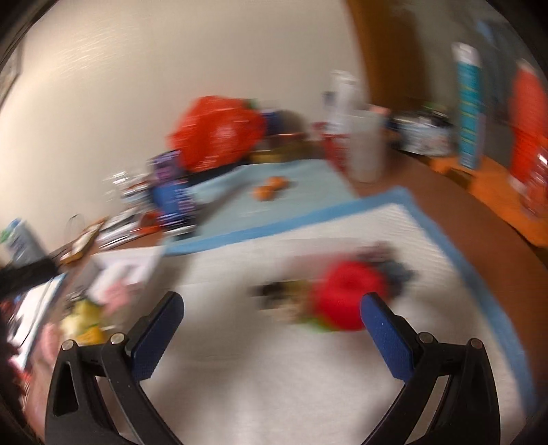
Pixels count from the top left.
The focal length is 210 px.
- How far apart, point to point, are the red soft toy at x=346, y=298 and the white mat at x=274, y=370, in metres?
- about 0.09 metres
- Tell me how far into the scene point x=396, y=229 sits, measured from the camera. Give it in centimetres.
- about 27 centimetres
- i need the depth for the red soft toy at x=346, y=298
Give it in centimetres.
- about 16 centimetres
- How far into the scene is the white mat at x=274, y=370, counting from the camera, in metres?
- about 0.16 metres
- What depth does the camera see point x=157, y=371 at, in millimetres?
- about 173 millimetres
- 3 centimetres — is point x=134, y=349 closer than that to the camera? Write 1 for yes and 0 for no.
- 0
